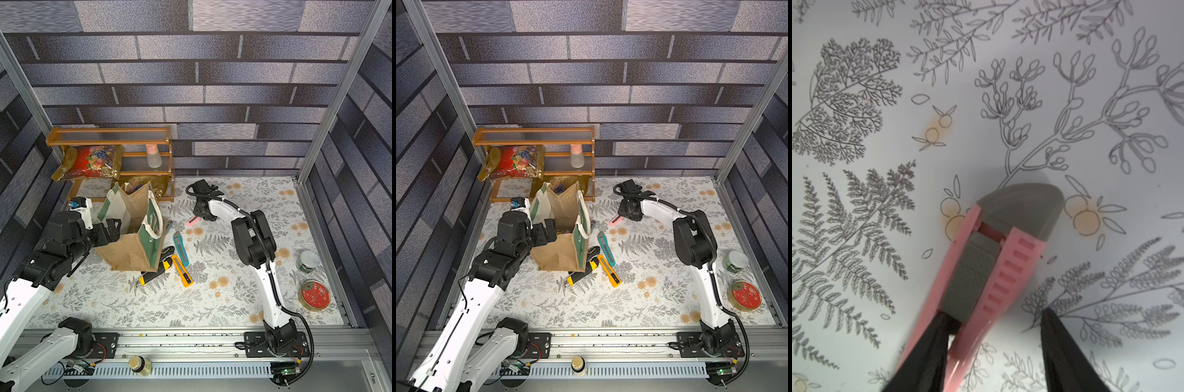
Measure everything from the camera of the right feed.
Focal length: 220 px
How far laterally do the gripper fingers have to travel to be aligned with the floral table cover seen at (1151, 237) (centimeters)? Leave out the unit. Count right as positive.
6.4
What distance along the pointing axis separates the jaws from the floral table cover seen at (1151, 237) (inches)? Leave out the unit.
0.5
